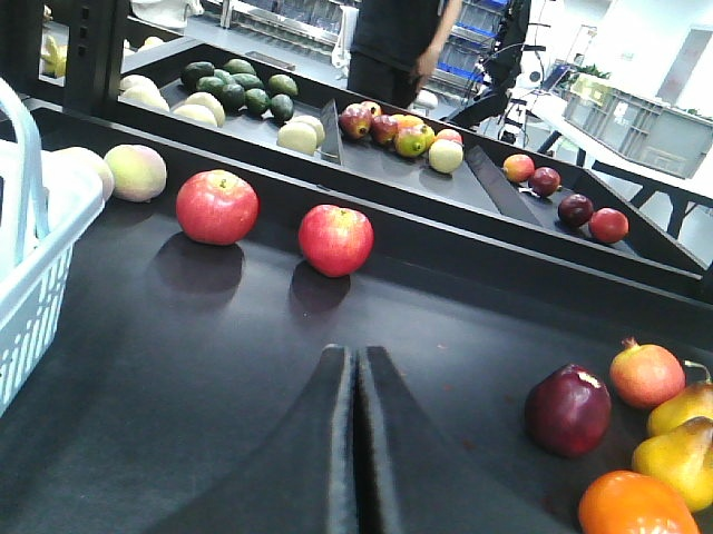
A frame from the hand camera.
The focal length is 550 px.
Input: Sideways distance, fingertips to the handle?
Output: Left 0.168 m.
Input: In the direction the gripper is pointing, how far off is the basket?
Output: Roughly 0.269 m.
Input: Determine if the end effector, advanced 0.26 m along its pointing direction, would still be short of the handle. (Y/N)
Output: N.
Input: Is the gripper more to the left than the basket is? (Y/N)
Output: N.
